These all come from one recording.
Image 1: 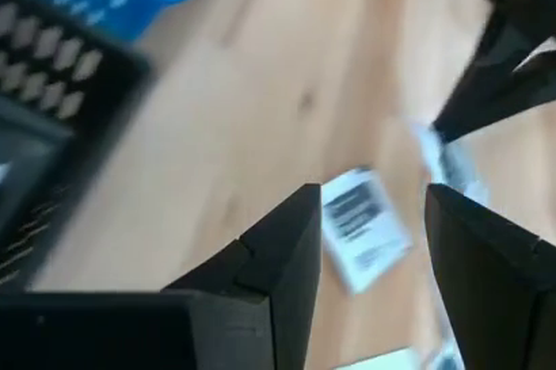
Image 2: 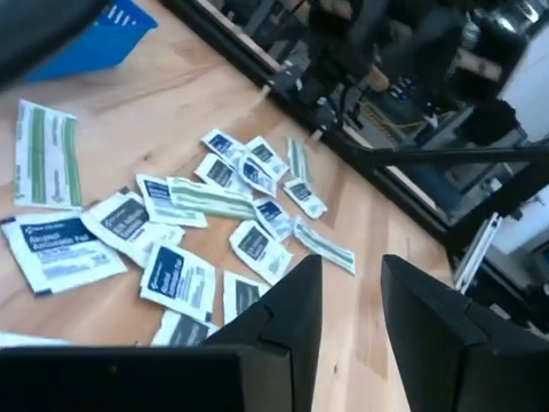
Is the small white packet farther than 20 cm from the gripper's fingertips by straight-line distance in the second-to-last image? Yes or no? No.
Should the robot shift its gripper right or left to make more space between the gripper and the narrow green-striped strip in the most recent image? right
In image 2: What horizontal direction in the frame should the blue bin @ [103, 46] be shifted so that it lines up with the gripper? right
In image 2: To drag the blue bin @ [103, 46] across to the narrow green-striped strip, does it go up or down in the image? down
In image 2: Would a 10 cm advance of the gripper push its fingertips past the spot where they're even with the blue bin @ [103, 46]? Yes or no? No.
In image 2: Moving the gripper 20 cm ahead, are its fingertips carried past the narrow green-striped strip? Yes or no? Yes.
